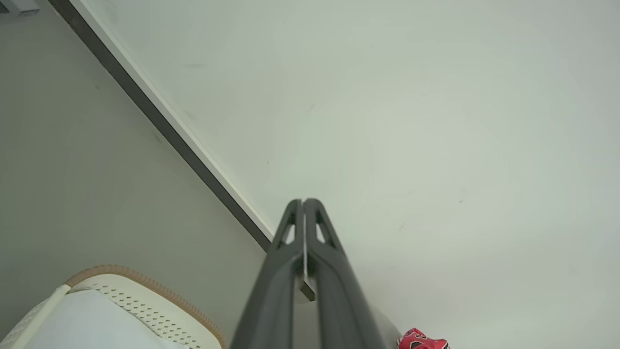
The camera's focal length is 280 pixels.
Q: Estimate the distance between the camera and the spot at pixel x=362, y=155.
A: The spot at pixel x=362, y=155 appears at a camera distance of 67.1 centimetres.
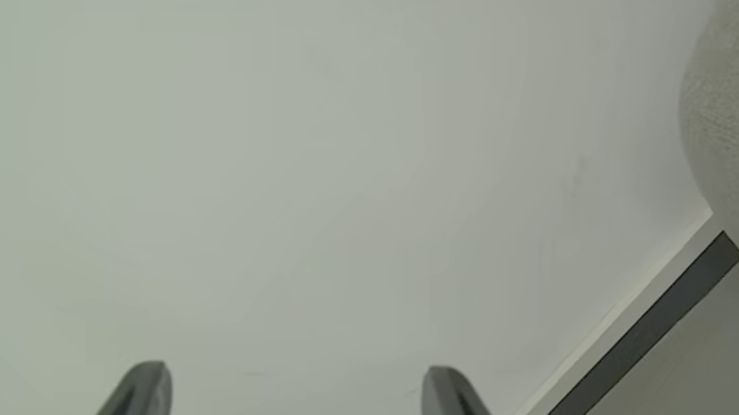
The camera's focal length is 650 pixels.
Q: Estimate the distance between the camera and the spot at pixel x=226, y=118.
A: The spot at pixel x=226, y=118 appears at a camera distance of 60.4 centimetres.
